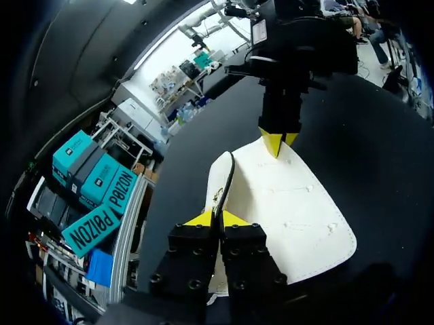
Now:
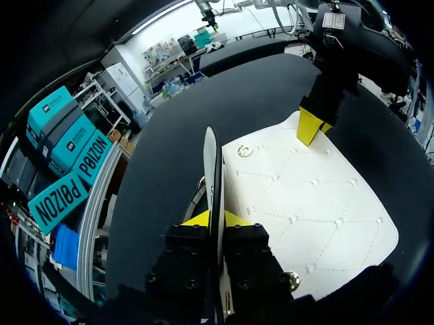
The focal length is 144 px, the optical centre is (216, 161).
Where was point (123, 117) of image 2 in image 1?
[144, 149]
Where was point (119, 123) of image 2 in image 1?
[142, 155]
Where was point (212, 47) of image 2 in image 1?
[212, 67]
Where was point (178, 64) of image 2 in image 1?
[186, 90]
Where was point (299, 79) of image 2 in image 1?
hidden
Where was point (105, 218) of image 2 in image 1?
[138, 243]
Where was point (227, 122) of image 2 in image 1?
[225, 145]
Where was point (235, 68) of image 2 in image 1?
[231, 88]
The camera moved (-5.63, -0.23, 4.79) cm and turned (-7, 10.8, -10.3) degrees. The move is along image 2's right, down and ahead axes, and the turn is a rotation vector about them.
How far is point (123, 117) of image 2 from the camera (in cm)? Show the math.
Match in image 1: (144, 149)
Lens distortion: too large to triangulate
Estimated depth ≈ 325.6 cm
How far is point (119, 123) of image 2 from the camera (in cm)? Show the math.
Match in image 1: (142, 155)
Lens distortion: too large to triangulate
Estimated depth ≈ 318.0 cm
